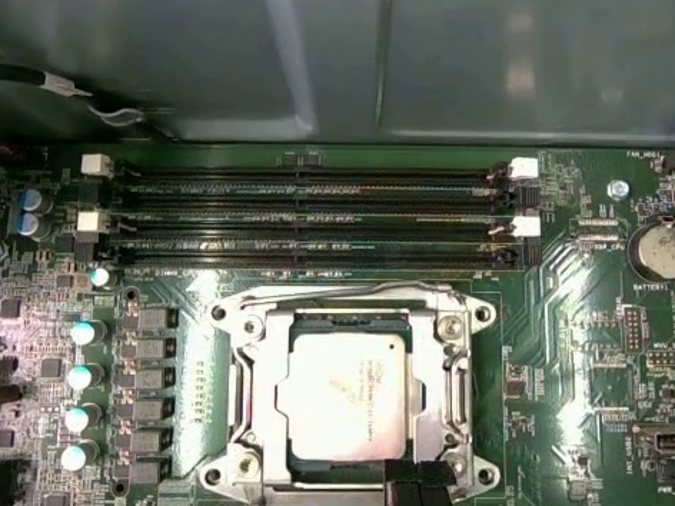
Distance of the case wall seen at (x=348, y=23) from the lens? 13.2 cm
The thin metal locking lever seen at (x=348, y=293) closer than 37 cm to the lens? Yes
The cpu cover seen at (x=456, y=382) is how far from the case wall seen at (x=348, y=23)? 12.2 cm
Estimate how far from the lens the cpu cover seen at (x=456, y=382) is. 19.2 cm
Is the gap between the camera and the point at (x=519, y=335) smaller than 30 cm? Yes
